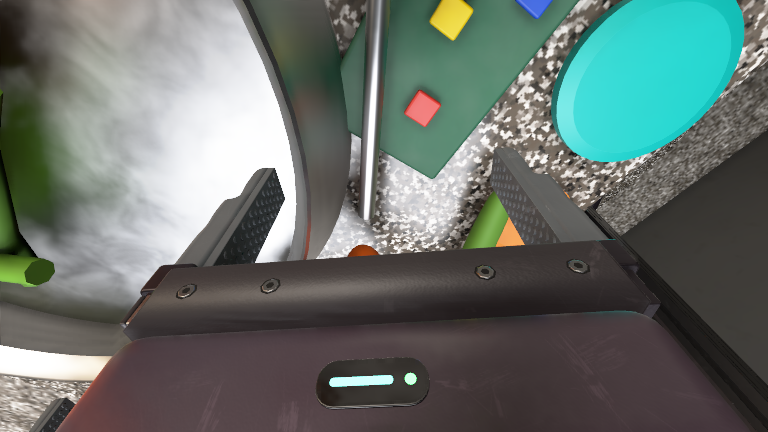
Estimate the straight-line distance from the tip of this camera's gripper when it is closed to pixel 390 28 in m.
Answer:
0.122

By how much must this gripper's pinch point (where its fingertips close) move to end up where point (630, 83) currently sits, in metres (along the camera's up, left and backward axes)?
(0.079, -0.187, -0.073)

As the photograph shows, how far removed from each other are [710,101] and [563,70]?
123mm

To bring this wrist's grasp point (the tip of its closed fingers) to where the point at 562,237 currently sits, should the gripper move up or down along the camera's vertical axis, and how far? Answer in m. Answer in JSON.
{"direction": "down", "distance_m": 0.028}

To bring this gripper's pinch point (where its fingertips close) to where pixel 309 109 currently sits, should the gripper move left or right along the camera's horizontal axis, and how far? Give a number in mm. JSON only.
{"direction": "left", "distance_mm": 50}

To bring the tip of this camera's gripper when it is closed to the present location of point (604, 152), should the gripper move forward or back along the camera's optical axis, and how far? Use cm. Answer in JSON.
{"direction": "forward", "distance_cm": 10.6}

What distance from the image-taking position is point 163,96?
240 millimetres

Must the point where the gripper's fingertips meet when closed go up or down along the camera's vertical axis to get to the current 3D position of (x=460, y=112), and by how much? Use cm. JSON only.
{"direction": "up", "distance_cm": 6.2}

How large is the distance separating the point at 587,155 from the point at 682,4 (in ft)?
0.367

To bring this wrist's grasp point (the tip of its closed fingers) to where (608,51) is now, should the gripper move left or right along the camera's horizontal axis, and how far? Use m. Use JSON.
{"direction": "right", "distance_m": 0.161}

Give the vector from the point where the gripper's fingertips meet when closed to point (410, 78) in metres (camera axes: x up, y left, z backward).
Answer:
(0.083, -0.020, -0.072)

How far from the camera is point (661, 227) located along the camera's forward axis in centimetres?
126.5

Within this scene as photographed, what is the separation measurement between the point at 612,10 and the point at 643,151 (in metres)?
0.123

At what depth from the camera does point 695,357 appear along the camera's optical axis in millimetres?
507

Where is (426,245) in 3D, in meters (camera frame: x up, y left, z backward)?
(-0.033, -0.048, -0.348)

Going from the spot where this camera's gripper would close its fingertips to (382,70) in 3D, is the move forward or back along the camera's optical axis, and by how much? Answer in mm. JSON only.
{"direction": "forward", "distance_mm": 57}

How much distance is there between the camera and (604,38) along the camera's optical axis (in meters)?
0.218

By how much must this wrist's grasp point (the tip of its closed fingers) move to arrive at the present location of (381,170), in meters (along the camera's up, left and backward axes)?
(0.021, 0.003, -0.129)

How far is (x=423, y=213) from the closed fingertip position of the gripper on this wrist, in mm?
165

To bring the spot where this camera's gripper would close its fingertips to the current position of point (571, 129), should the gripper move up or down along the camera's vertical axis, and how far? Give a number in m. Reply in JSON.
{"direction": "up", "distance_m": 0.050}
